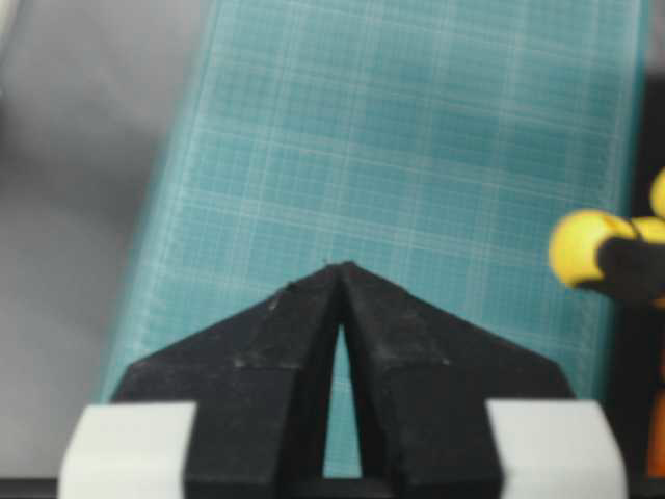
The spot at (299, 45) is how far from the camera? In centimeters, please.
approx. 42.4 cm

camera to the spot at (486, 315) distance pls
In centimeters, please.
approx. 40.8 cm

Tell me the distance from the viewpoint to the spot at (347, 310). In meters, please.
approx. 0.135 m

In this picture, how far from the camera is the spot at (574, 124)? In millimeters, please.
approx. 427 mm

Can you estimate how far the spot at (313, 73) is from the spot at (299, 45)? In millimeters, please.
approx. 20 mm

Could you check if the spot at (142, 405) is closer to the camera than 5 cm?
no

